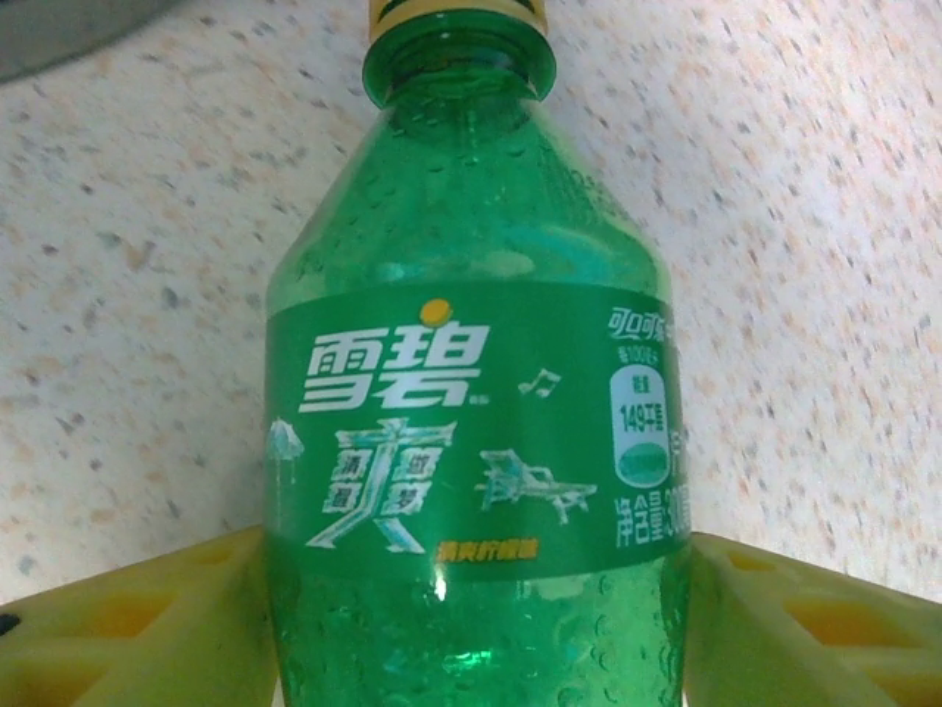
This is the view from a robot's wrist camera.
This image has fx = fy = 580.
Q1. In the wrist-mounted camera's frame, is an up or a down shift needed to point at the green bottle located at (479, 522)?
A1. Up

